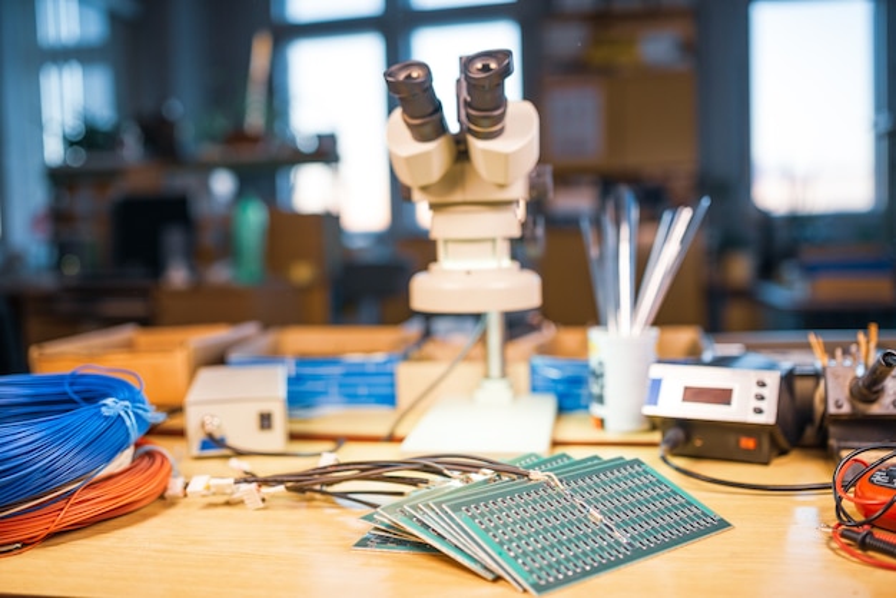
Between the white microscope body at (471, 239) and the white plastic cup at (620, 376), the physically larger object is the white microscope body.
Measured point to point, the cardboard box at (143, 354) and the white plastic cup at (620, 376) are 20.0 inches apart.
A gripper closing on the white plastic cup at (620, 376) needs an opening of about 2.2 inches.
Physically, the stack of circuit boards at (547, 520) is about 11.2 inches in length.
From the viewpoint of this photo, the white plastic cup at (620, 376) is 47.1 inches away.
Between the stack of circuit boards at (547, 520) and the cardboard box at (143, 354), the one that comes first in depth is the stack of circuit boards.
